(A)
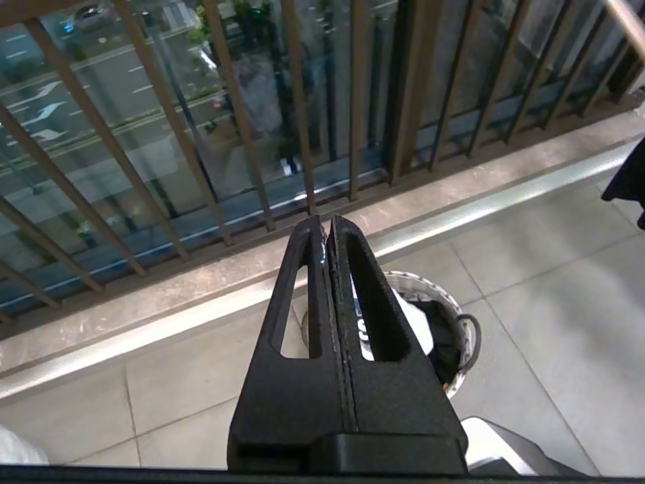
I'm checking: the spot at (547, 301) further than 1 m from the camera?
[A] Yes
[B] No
A
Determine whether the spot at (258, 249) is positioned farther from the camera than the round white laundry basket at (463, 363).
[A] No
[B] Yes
B
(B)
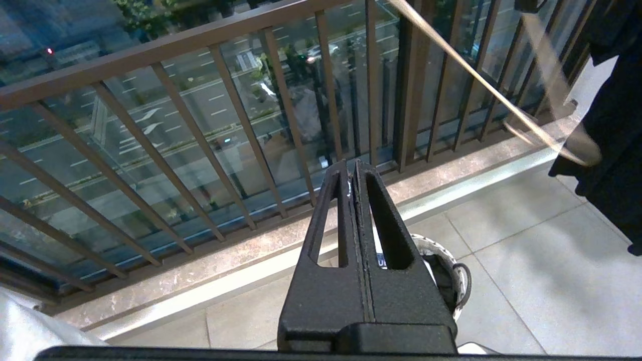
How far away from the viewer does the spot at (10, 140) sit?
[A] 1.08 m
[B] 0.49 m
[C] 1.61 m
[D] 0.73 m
D
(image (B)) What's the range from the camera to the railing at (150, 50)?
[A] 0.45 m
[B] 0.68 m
B
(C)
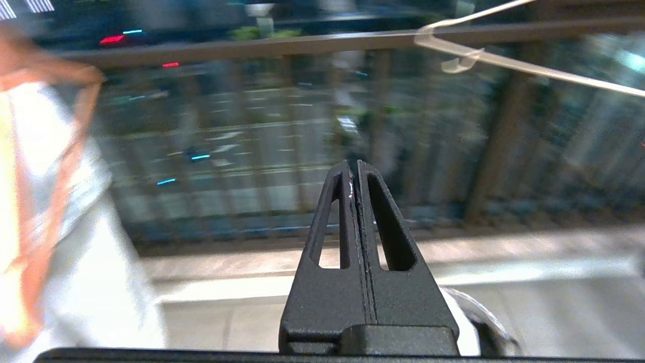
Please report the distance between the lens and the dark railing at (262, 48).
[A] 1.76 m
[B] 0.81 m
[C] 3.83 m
B
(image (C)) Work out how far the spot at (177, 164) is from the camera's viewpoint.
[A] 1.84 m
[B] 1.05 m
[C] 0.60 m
B
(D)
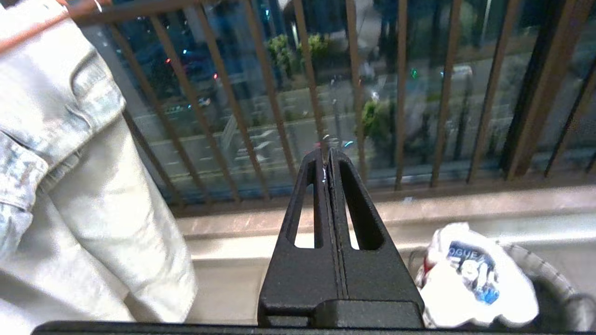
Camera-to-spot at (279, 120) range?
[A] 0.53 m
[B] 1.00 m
B
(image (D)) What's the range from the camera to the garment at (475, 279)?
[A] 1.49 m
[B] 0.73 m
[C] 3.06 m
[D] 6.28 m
B
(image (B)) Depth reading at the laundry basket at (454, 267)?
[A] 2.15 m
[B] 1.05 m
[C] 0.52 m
B
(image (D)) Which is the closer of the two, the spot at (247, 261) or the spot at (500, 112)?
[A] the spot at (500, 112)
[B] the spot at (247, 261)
A
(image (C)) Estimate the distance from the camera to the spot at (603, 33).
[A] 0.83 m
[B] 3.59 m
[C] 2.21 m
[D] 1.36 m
A
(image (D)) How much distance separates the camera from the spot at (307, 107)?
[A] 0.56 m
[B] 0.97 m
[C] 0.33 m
B
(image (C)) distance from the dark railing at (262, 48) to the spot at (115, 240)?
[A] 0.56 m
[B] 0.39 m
A
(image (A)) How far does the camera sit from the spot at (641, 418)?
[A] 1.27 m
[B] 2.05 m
A
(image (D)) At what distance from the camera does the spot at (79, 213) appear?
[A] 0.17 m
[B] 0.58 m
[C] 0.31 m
B
